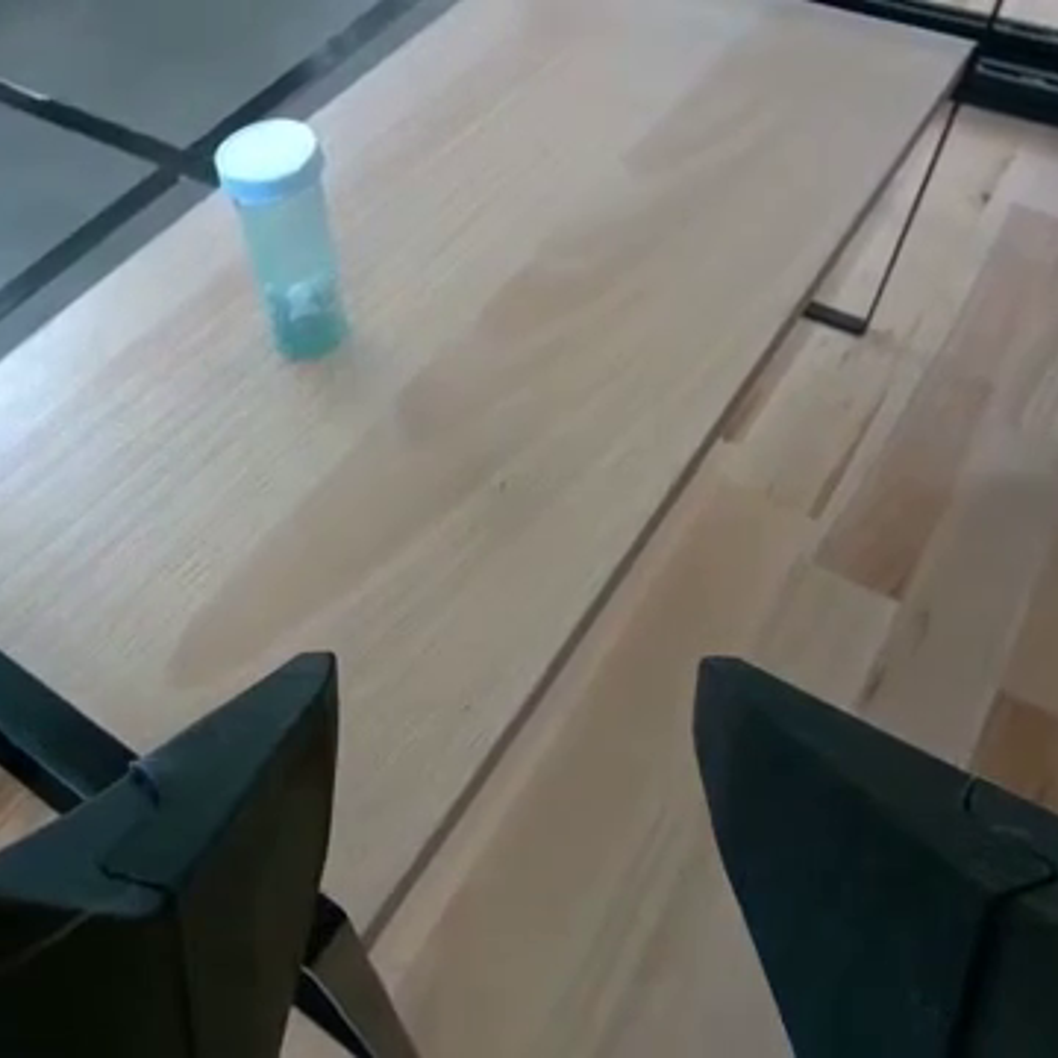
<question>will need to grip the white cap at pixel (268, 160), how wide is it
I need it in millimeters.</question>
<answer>27mm.</answer>
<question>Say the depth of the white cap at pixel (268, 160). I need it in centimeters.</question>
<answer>23.9cm.</answer>
